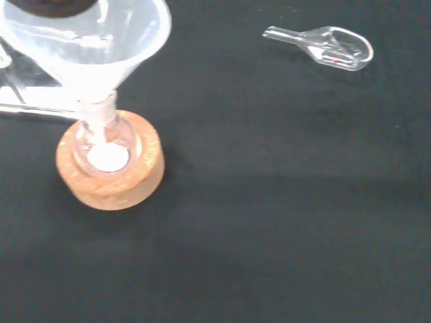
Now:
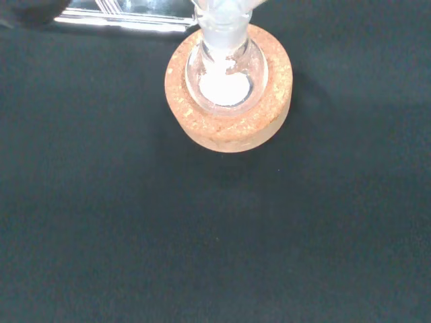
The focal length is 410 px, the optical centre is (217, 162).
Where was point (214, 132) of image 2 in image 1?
[94, 189]
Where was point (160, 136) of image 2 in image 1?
[52, 198]
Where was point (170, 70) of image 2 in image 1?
[63, 142]
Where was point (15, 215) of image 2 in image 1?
out of view
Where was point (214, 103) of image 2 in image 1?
[97, 169]
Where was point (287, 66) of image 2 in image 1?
[156, 142]
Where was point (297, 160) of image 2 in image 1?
[166, 216]
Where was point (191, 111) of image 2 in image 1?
[76, 173]
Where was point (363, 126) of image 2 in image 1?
[218, 190]
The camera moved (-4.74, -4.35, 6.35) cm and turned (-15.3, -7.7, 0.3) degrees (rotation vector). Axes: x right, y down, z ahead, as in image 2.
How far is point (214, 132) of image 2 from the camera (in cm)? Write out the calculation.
In image 1: (94, 189)
Lens distortion: small
Without the rotation = (94, 189) rotated by (15.3, 7.7, -0.3) degrees = (151, 80)
Parallax in x = 151 - 214 = -63 px
Pixels from centre = 151 - 217 = -66 px
Depth = (focal length × move right - pixels from centre × move ahead) / parallax = (410 × (-4.74) - (-66) × 6.35) / (-63) = (-1943.4 - (-419.1)) / (-63) = -1524.3 / (-63) = 24.2 cm
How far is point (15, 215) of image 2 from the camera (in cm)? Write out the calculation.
In image 1: out of view, so can't triangulate
Depth by eye ≈ 27.6 cm
